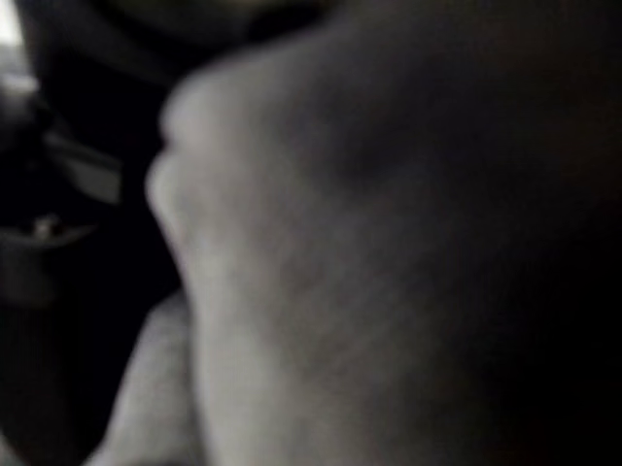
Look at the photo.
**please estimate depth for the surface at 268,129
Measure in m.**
0.061 metres

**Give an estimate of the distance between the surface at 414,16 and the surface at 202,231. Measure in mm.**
67 millimetres

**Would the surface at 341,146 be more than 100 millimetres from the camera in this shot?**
nope

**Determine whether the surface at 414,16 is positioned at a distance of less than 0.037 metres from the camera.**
nope

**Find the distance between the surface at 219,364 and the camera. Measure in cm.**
7.0 centimetres

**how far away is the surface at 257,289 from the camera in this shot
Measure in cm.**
6.4 centimetres

